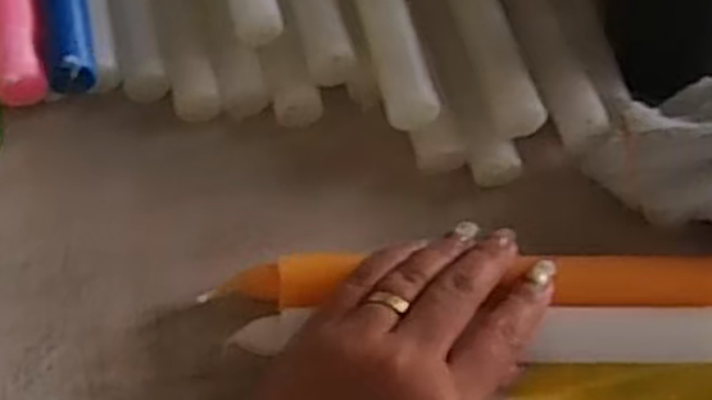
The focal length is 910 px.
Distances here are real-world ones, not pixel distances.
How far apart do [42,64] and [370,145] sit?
152 mm

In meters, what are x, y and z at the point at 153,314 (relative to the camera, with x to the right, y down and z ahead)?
(-0.084, 0.047, 0.375)

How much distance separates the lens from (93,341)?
36.7cm

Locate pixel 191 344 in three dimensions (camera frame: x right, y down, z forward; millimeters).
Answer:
(-67, 58, 370)

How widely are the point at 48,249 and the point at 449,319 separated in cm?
17.4

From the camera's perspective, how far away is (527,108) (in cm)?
40.9

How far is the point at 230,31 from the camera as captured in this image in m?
0.436

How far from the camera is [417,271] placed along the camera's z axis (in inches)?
13.85

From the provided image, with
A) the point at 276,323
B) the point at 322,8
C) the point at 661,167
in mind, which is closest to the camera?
the point at 276,323

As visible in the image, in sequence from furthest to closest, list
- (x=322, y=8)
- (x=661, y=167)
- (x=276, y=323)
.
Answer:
(x=322, y=8)
(x=661, y=167)
(x=276, y=323)

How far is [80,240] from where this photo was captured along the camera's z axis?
390 millimetres

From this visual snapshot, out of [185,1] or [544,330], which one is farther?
[185,1]

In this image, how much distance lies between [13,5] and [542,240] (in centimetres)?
26.6

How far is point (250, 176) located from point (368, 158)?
0.055m

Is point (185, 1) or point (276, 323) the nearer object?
point (276, 323)

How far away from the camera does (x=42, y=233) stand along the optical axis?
1.276 ft

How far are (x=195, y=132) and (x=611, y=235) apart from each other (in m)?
0.195

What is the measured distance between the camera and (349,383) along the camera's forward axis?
31.7 centimetres

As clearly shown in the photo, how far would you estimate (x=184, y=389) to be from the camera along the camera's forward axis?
1.183 ft

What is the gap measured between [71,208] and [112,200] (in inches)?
0.70

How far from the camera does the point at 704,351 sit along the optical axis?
367mm

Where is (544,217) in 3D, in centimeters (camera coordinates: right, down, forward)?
(8.4, 0.8, 41.2)

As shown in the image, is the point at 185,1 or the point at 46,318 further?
the point at 185,1
